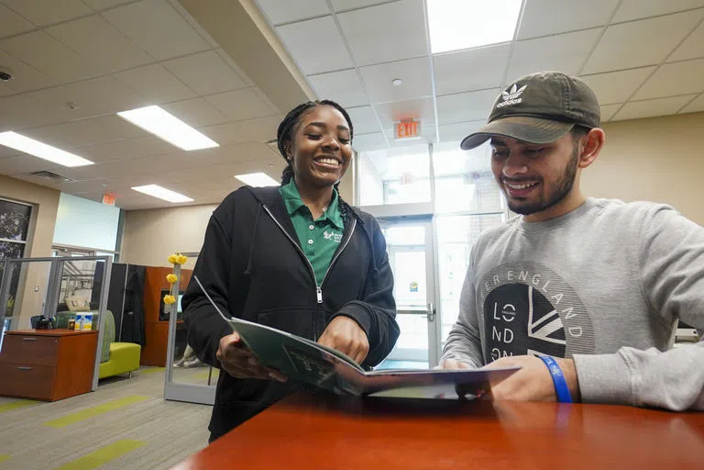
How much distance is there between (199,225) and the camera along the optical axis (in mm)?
8172

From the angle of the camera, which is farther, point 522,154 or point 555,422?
point 522,154

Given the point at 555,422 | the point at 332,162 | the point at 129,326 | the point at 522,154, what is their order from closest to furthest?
1. the point at 555,422
2. the point at 522,154
3. the point at 332,162
4. the point at 129,326

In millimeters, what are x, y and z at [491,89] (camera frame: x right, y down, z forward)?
(1387, -1442, 3523)

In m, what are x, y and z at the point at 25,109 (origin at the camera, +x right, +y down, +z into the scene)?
(-3.62, -1.38, 3.93)

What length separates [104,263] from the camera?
4383mm

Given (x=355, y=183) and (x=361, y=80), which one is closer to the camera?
(x=361, y=80)

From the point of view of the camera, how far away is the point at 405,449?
1.10ft

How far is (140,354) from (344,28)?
559 centimetres

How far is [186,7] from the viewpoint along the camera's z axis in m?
2.44

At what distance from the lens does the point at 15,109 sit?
12.9 ft

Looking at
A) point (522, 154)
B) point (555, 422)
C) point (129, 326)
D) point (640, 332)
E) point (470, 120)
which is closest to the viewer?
point (555, 422)

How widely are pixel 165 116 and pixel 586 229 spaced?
4.50m

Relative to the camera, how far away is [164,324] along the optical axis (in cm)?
585

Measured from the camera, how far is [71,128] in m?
4.36

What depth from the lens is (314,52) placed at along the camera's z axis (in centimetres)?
301

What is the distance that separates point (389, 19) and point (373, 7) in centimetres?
17

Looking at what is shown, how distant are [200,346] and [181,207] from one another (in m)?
8.51

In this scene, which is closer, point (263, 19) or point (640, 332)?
point (640, 332)

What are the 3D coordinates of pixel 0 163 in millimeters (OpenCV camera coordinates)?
(-5527, -1117, 5582)

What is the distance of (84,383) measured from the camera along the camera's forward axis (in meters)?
4.03

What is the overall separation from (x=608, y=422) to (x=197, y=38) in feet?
11.1

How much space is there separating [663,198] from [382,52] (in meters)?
3.33
